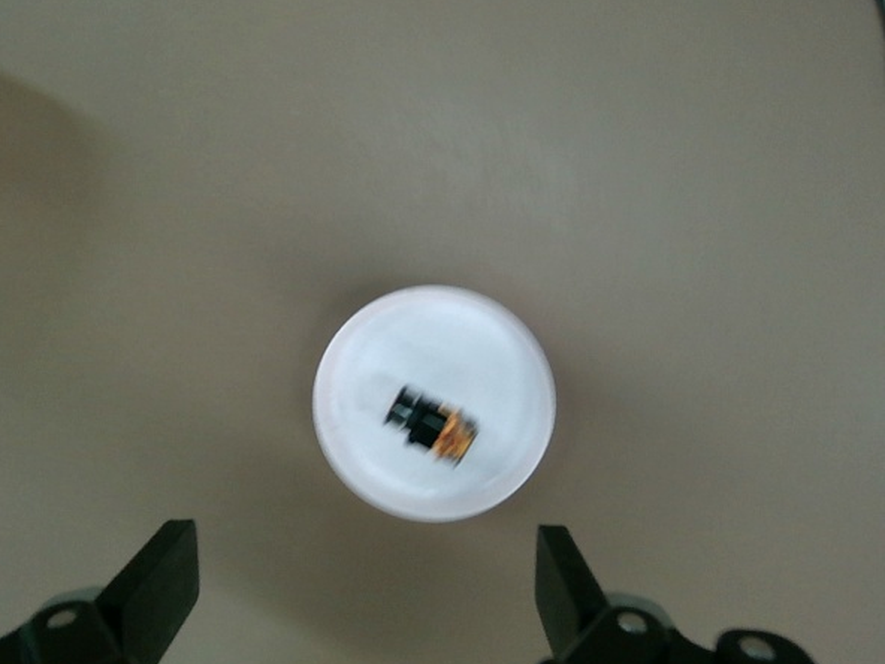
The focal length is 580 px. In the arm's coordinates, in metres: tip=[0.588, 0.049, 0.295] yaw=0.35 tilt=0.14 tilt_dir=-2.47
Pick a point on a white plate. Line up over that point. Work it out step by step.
White plate: at (444, 341)
Going straight down, the gripper lands at: (442, 347)
Error right in the picture ≈ 0.001 m
Error up in the picture ≈ 0.004 m
Picture right, in the arm's axes = (cos(yaw), sin(yaw)) = (cos(0.35), sin(0.35)) = (0.939, 0.343)
Picture up, in the arm's axes = (-sin(yaw), cos(yaw)) = (-0.343, 0.939)
Move = error right · picture right + error up · picture up = 0.001 · (0.939, 0.343) + 0.004 · (-0.343, 0.939) = (0.000, 0.004) m
Target = tip + move = (0.588, 0.049) + (0.000, 0.004) = (0.588, 0.053) m
Length of the move = √(0.000² + 0.004²) = 0.004 m
Lined up before the move (within 0.02 m)? 0.004 < 0.02, so yes
